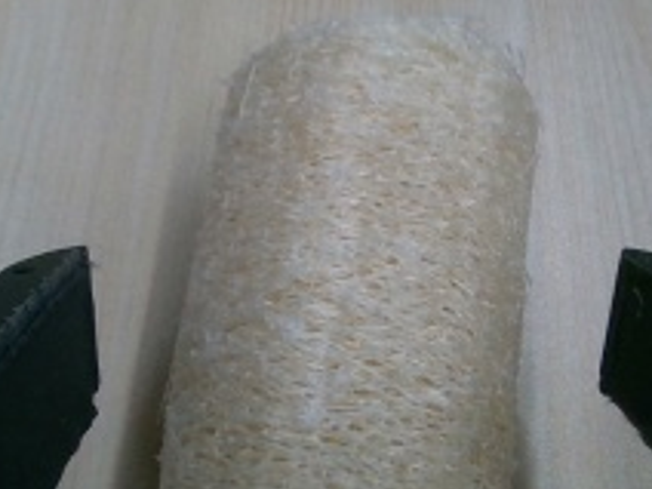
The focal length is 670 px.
I'd like to know how much farther point column 161, row 373 is than point column 435, row 59 from where the camera is. (Unit: millimeters) Answer: roughly 32 mm
Can you tell how far point column 293, row 112 is from the camera in millimeters? Answer: roughly 88 mm
What depth would a depth sensor at the camera report for point column 235, row 481 in millimeters? Answer: roughly 72 mm
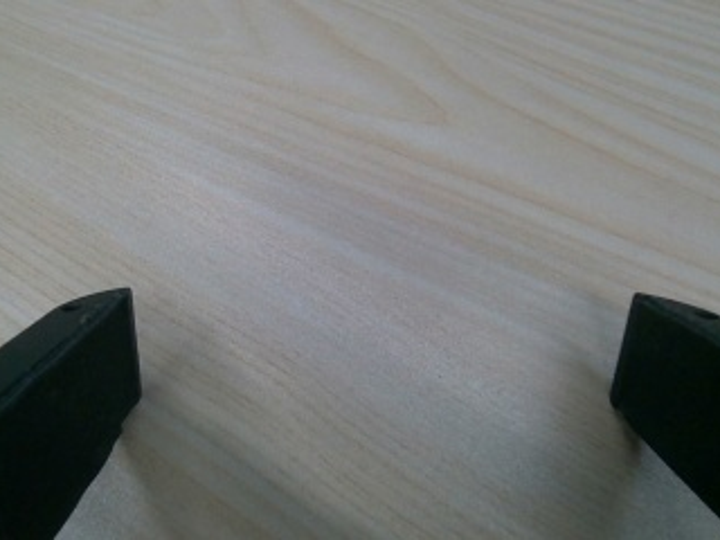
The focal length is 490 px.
I'd like to know how much farther point column 235, row 37 is than point column 322, row 327 from where the camera is. (Unit: millimeters) Answer: roughly 38 mm
Can you tell how far point column 52, row 91 is from the camera in millimeters? Answer: roughly 128 mm
What depth would a depth sensor at the camera report for point column 100, row 176 in millimeters? Answer: roughly 117 mm
